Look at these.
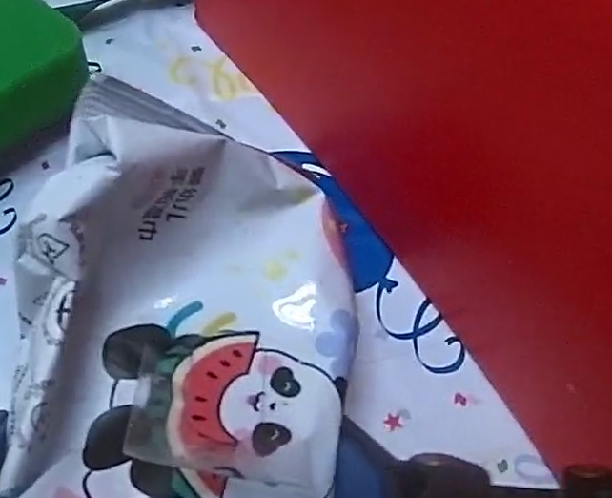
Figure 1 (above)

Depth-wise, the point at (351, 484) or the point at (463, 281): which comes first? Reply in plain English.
The point at (351, 484) sits closer.
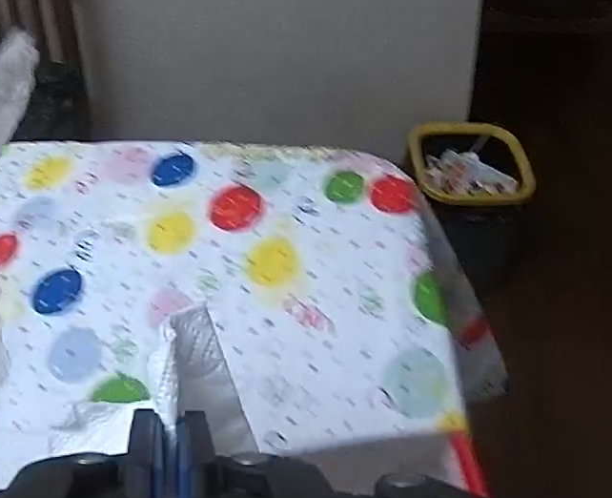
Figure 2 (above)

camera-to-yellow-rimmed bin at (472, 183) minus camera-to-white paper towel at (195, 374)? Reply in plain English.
Approximately 113.9 cm.
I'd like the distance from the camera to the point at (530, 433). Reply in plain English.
119.9 cm from the camera.
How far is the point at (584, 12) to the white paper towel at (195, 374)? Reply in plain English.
Around 254.0 cm.
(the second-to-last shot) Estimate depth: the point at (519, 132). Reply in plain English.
Maybe 13.3 cm.
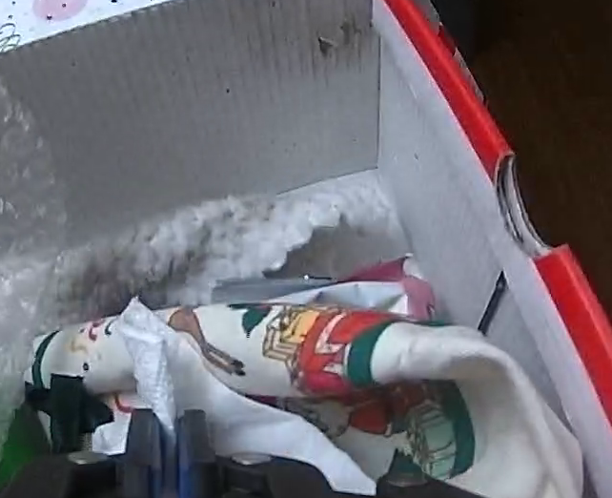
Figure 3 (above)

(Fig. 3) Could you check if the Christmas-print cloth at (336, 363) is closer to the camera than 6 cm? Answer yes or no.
no
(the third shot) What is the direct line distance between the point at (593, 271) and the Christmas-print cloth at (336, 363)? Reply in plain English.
Roughly 104.1 cm in a straight line.
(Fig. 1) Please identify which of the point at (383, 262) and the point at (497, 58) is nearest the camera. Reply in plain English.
the point at (497, 58)
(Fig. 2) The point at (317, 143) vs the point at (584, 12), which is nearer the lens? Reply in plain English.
That's the point at (317, 143).
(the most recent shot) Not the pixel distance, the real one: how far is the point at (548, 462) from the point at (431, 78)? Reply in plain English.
Straight line: 10.6 cm.
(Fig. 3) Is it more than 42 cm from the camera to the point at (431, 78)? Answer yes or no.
no
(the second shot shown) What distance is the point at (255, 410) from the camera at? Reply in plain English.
It's roughly 41.5 cm from the lens.
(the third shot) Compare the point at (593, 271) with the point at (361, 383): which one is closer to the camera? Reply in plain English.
That would be the point at (361, 383).
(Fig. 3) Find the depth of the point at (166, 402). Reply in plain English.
I'd estimate 13.3 cm.
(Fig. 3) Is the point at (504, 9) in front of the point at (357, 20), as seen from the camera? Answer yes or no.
no
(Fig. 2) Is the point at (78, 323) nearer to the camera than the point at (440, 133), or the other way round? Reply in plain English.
That's the point at (78, 323).
